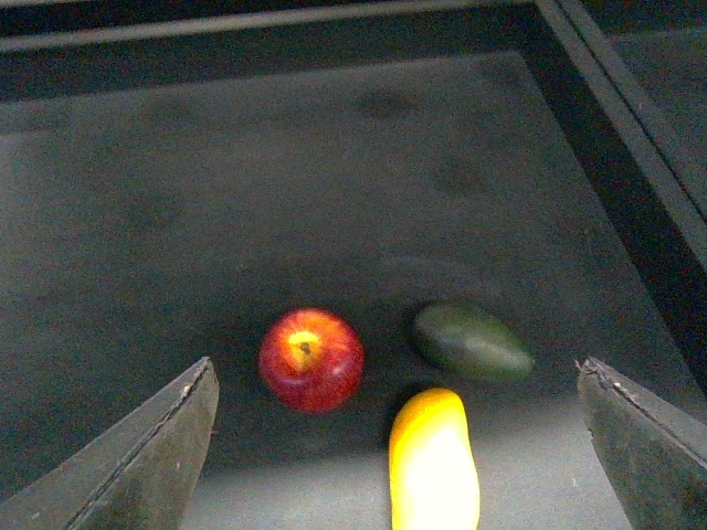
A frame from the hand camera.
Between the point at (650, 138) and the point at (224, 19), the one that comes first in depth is the point at (650, 138).
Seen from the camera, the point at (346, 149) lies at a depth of 0.501m.
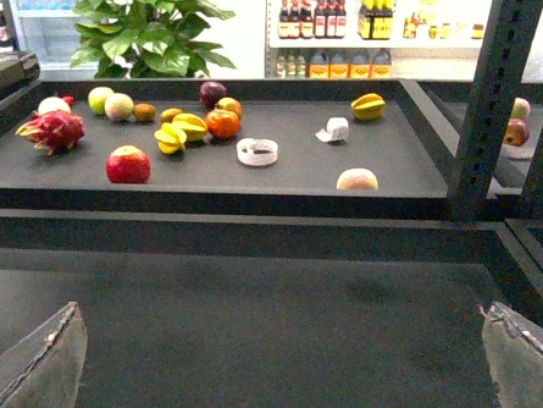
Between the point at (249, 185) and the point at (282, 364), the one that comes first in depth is the point at (282, 364).
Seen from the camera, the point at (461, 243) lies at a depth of 0.810m.
